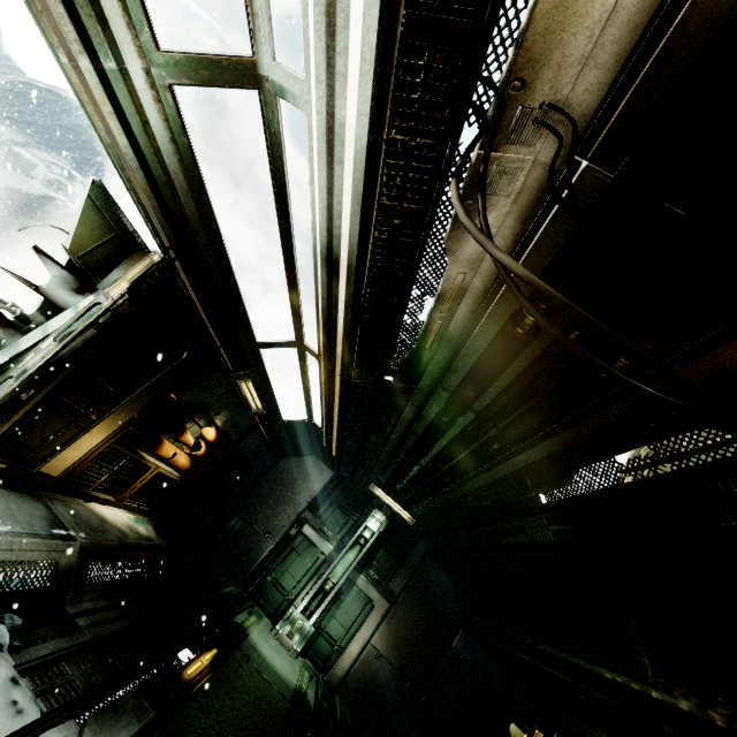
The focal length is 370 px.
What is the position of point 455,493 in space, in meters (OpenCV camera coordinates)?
(1.81, 2.60, 7.68)

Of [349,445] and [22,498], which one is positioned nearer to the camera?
[22,498]

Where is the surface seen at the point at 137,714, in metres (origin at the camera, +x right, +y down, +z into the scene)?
(-2.17, 3.25, 3.46)

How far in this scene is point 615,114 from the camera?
2.18m

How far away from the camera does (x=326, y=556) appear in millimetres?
10711

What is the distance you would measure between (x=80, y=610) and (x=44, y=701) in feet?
4.75

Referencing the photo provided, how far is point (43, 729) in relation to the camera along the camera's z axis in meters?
2.65

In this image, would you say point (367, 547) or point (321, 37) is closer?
point (321, 37)

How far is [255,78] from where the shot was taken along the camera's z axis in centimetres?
254

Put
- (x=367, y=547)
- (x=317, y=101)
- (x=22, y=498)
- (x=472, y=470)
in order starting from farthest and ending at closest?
(x=367, y=547), (x=472, y=470), (x=22, y=498), (x=317, y=101)

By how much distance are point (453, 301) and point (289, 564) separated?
32.2 feet

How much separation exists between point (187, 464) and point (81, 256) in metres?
4.66

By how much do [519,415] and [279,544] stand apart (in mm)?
8913

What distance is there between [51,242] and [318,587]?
155ft

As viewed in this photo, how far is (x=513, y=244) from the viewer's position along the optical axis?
292 centimetres

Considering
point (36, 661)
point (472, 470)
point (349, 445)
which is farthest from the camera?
point (349, 445)

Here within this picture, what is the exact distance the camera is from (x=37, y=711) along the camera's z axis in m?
2.74

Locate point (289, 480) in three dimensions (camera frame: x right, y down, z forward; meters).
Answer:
(-2.48, 3.53, 11.57)

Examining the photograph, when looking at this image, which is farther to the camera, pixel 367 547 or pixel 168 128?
pixel 367 547

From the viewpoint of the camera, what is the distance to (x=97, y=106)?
259 centimetres

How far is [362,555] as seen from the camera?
10.4 meters

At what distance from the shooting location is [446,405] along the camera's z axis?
17.0ft

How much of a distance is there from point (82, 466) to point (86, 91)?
4.37 metres
